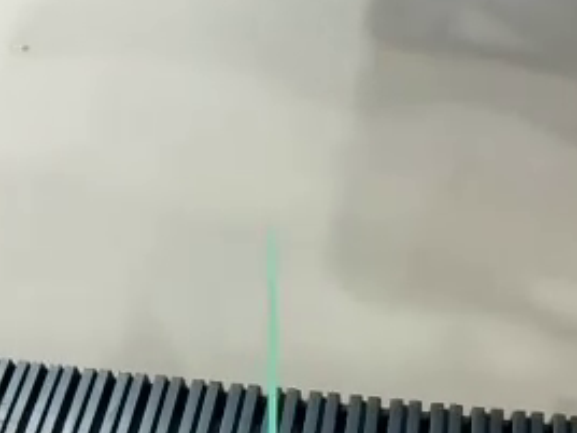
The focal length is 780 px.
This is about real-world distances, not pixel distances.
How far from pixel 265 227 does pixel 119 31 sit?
0.23 m

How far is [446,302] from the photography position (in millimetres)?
345

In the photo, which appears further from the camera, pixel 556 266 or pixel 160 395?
pixel 556 266

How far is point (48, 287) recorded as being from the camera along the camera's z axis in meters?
0.37

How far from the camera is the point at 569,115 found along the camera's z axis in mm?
434

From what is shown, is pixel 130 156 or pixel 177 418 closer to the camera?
pixel 177 418

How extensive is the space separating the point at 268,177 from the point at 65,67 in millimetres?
191

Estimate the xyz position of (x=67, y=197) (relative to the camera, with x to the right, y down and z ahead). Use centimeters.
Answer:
(-12.2, -1.3, 41.9)

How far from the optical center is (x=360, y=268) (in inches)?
14.32

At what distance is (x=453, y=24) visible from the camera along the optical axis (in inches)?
19.98

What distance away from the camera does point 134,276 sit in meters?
0.37

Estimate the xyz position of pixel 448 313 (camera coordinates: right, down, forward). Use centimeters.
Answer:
(7.3, 4.3, 34.1)

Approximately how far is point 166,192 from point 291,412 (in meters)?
0.16

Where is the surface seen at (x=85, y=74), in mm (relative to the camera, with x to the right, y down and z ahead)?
(-135, -98, 502)

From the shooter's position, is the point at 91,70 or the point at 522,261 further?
the point at 91,70

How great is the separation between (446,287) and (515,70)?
185mm

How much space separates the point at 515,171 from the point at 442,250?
0.07m

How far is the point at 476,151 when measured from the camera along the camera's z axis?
416 mm

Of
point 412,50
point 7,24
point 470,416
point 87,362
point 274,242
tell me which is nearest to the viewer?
point 470,416

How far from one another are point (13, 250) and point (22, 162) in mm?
73

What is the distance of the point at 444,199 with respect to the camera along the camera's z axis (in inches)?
15.42

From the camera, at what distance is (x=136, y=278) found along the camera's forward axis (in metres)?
0.37

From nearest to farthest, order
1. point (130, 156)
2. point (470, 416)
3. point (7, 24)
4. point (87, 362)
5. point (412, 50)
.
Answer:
1. point (470, 416)
2. point (87, 362)
3. point (130, 156)
4. point (412, 50)
5. point (7, 24)
